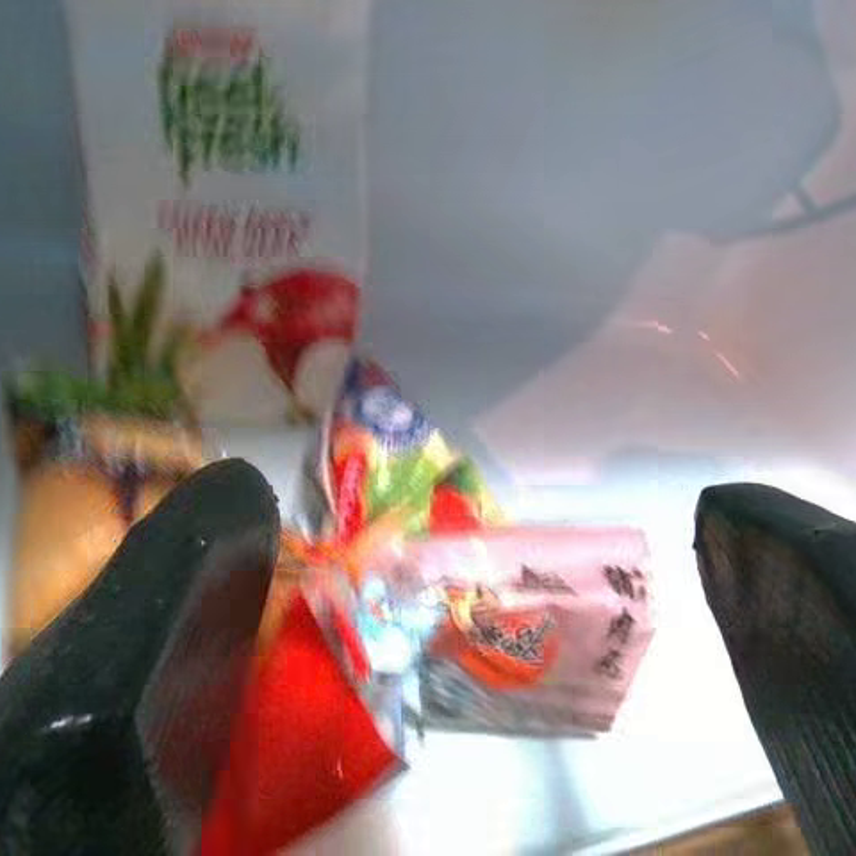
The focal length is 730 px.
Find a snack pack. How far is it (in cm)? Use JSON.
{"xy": [222, 107], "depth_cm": 16.1}
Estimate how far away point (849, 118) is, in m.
0.278
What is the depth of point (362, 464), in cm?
16.7
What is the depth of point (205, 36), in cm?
15.4
